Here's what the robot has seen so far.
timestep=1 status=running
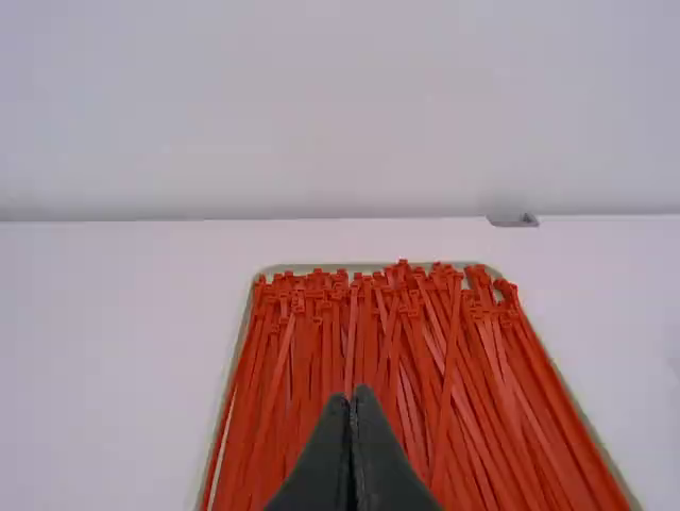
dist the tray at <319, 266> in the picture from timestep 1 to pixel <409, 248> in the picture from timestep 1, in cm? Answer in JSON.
{"result_cm": 11.8}
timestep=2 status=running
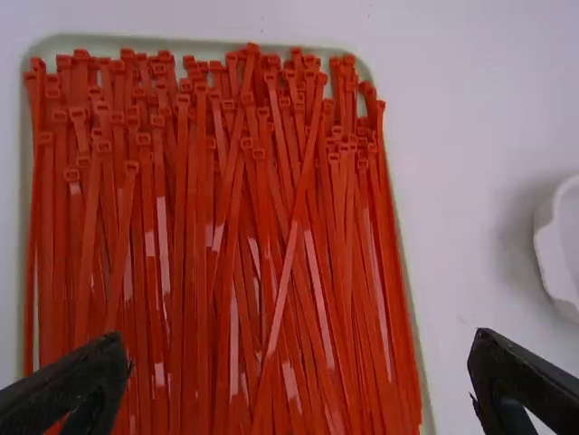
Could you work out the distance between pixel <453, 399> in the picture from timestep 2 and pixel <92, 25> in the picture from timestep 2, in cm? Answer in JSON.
{"result_cm": 39.8}
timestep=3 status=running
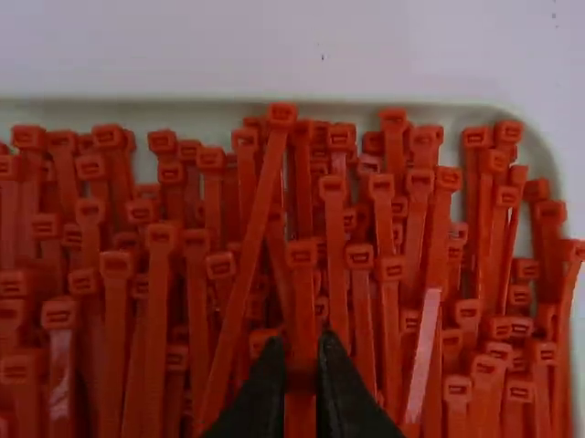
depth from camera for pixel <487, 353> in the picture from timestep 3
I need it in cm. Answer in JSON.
{"result_cm": 12.1}
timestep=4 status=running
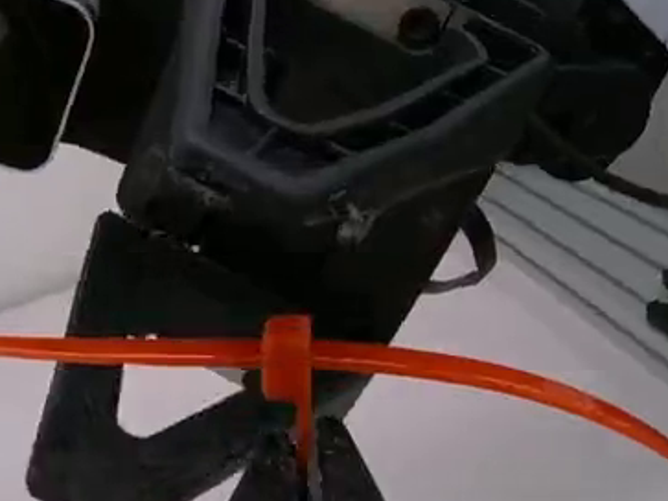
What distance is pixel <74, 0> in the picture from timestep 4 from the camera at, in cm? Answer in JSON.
{"result_cm": 15.0}
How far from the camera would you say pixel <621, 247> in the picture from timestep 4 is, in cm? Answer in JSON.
{"result_cm": 64.4}
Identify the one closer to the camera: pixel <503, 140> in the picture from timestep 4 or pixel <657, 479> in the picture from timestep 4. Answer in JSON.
{"result": "pixel <503, 140> in the picture from timestep 4"}
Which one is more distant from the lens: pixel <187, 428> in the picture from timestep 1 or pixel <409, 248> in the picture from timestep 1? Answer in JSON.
{"result": "pixel <409, 248> in the picture from timestep 1"}
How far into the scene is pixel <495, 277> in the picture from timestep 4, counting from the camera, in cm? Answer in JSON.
{"result_cm": 70.5}
